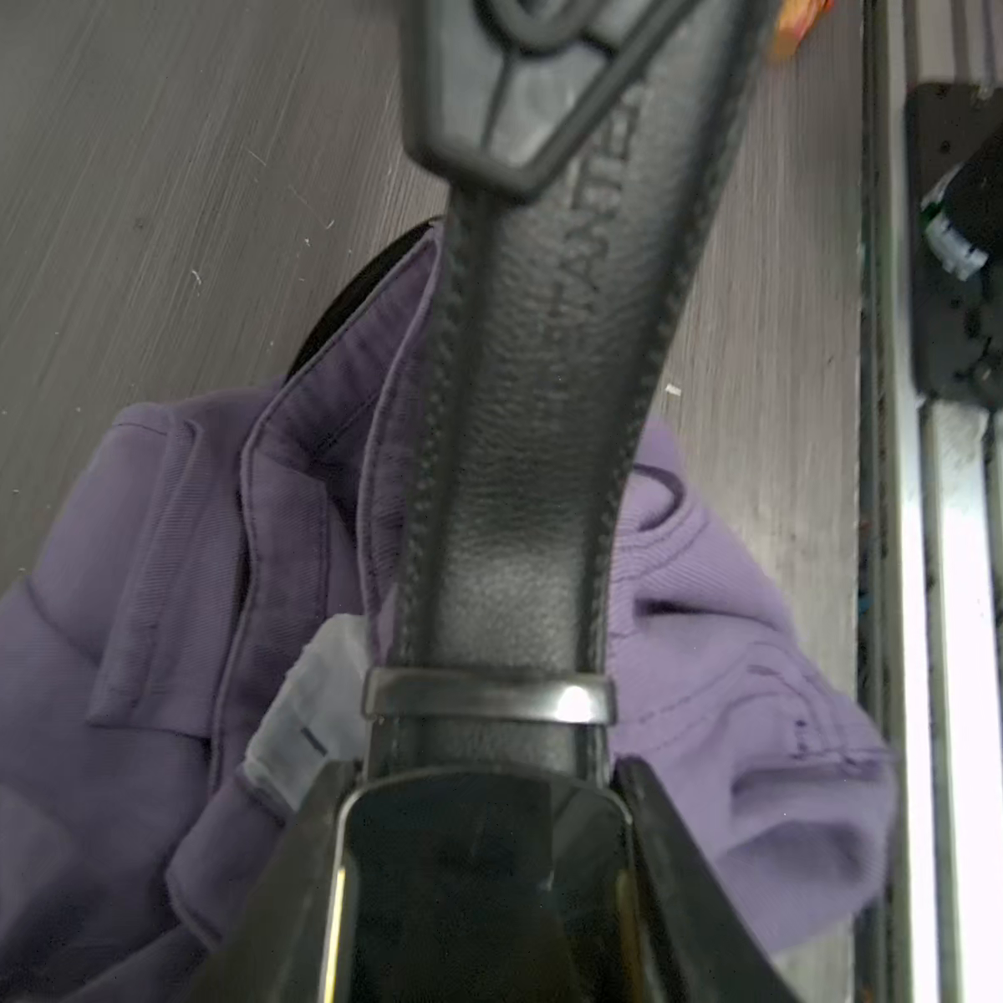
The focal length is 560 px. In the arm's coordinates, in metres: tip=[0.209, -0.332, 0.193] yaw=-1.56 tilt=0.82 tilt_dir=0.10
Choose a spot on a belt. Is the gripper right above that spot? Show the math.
Belt: at (516, 486)
Where the gripper would land: (475, 799)
Error right in the image ≈ 0.008 m
Error up in the image ≈ 0.043 m
Image right, in the arm's axes = (cos(yaw), sin(yaw)) = (cos(-1.56), sin(-1.56)) = (0.011, -1.000)
Image up, in the arm's axes = (-sin(yaw), cos(yaw)) = (1.000, 0.011)
Move = error right × image right + error up × image up = 0.008 × (0.011, -1.000) + 0.043 × (1.000, 0.011) = (0.043, -0.008) m
Goal = tip + move = (0.209, -0.332) + (0.043, -0.008) = (0.252, -0.340) m
Distance to move = √(0.043² + (-0.008)²) = 0.044 m
Lined up (within 0.02 m)? 0.044 ≥ 0.02, so no
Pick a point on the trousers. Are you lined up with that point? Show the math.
Trousers: at (145, 609)
Where the gripper would land: (475, 799)
Error right in the image ≈ -0.140 m
Error up in the image ≈ 0.047 m
Image right, in the arm's axes = (cos(yaw), sin(yaw)) = (cos(-1.56), sin(-1.56)) = (0.011, -1.000)
Image up, in the arm's axes = (-sin(yaw), cos(yaw)) = (1.000, 0.011)
Move = error right × image right + error up × image up = -0.140 × (0.011, -1.000) + 0.047 × (1.000, 0.011) = (0.045, 0.141) m
Goal = tip + move = (0.209, -0.332) + (0.045, 0.141) = (0.254, -0.191) m
Distance to move = √(0.045² + 0.141²) = 0.148 m
Lined up (within 0.02 m)? 0.148 ≥ 0.02, so no
